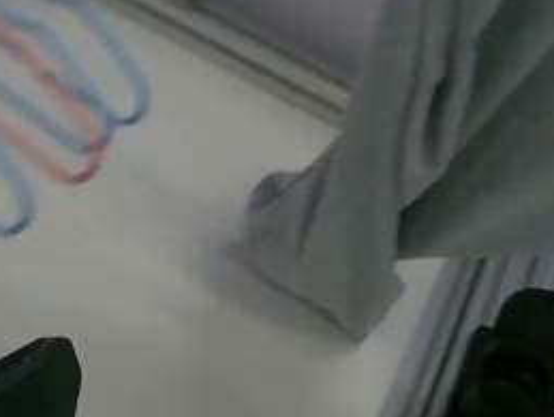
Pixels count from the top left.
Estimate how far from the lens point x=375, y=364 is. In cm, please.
69.5
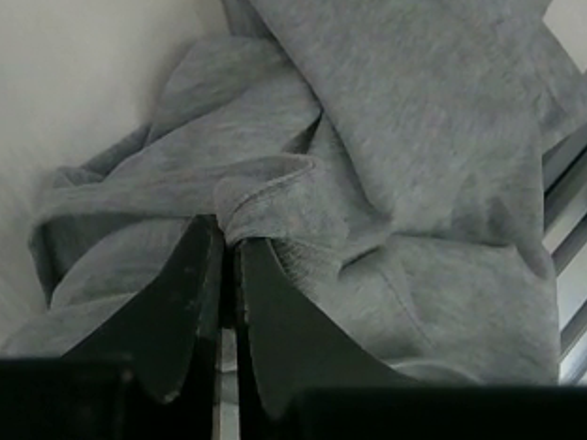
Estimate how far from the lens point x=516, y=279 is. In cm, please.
32.4
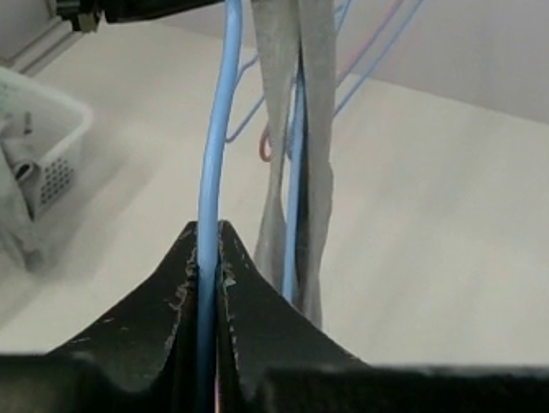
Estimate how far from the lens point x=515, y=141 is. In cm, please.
88.3
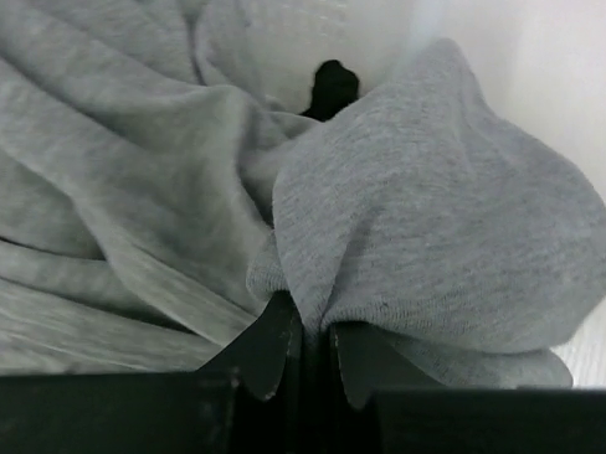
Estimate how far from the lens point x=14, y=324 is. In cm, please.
14.4
